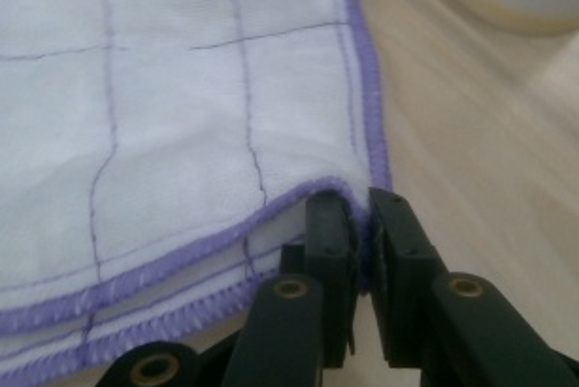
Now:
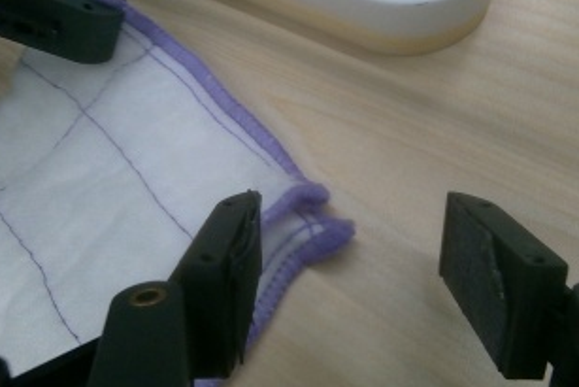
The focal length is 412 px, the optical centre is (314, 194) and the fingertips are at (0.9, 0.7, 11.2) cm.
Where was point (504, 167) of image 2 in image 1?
[562, 159]
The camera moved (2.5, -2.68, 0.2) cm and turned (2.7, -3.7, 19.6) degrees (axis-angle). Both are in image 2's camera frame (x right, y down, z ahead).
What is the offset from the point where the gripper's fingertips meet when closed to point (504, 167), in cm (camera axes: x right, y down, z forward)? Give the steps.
Same point in image 1: (562, 159)
Lens distortion: small
With the camera's turn undone = (562, 159) rotated by (-2.7, 3.7, -19.6) degrees = (573, 89)
Shift in y = 89 - 167 = -78 px
Pixels from centre = 89 - 194 = -105 px
Depth = (focal length * move down - pixels from centre * move ahead) / shift = (412 * (-2.68) - (-105) * 0.2) / (-78) = (-1104.16 - (-21)) / (-78) = -1083.16 / (-78) = 13.9 cm
Right of the camera = (x - centre x) * depth / focal length = (504 - 314) * 13.9 / 412 = 6.4 cm
Down from the camera = (y - centre y) * depth / focal length = (167 - 194) * 13.9 / 412 = -0.9 cm
Offset = (right, down, depth) - fingertips = (6.4, -0.9, 13.9) - (0.9, 0.7, 11.2) = (5.5, -1.6, 2.7) cm
If I closed now, would that point be between the fingertips? no
